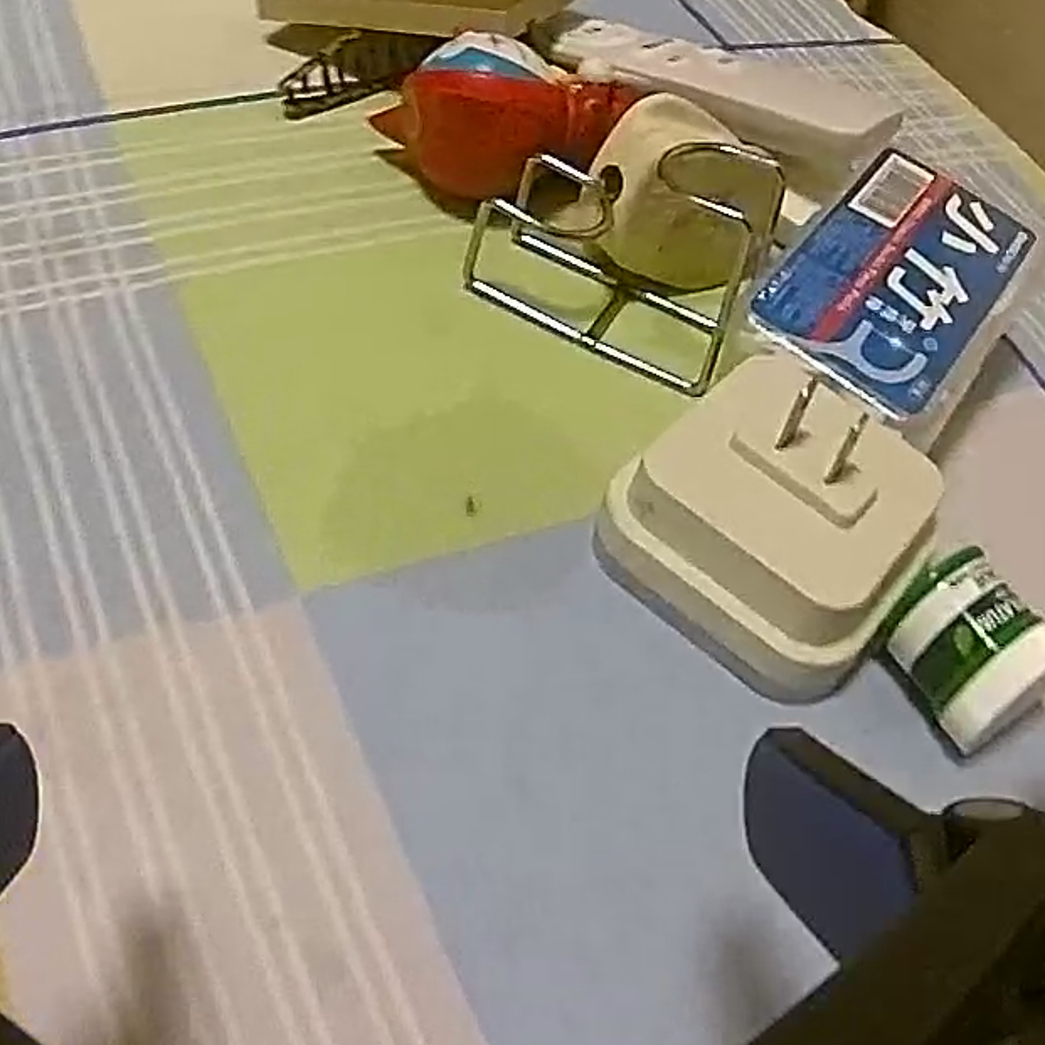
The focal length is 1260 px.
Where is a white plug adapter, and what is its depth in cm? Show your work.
Pixel: (766, 519)
Endpoints: (667, 433), (886, 606)
Apparent size = √((886 - 667)² + (606 - 433)²) = 279 px
True size ≈ 5.8 cm
Depth = focal length · true size / apparent size = 1260 · 5.8 / 279 = 26.2 cm
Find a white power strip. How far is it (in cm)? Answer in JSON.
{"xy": [823, 125], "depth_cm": 32.3}
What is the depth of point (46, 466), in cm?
26.8
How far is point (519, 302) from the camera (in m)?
0.320
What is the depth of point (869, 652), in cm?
25.8
